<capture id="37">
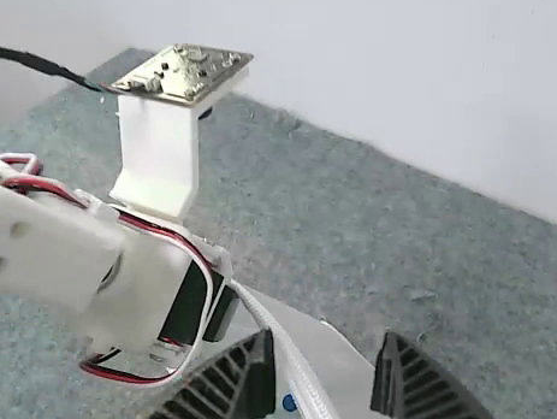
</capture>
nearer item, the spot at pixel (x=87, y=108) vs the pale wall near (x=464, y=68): The pale wall near (x=464, y=68).
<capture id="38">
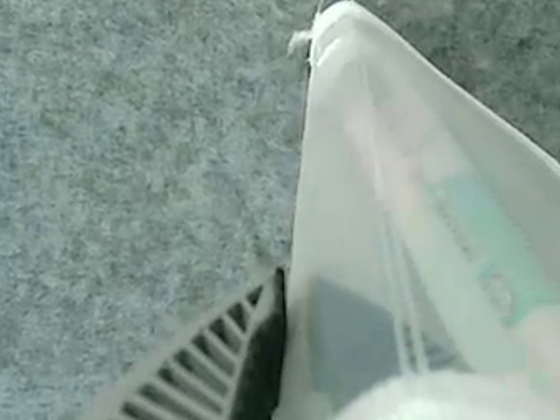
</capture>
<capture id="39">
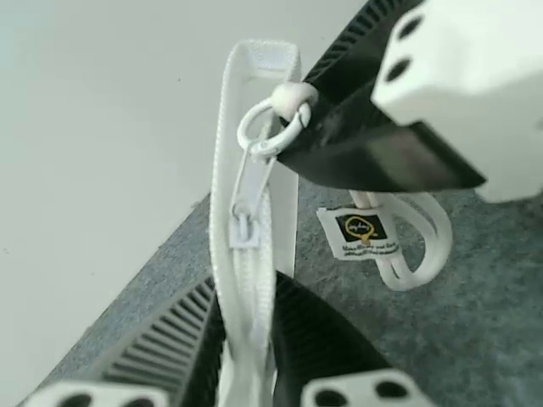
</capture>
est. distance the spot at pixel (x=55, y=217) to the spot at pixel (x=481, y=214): 405mm.
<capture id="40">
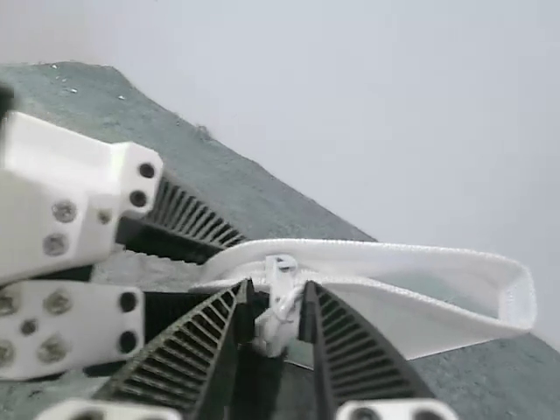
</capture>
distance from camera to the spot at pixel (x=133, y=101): 612mm.
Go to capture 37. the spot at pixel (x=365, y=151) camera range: 556mm.
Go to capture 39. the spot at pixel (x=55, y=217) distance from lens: 416mm.
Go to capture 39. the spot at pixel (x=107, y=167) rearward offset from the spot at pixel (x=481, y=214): 183mm.
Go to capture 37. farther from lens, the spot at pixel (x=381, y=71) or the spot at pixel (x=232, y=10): The spot at pixel (x=232, y=10).
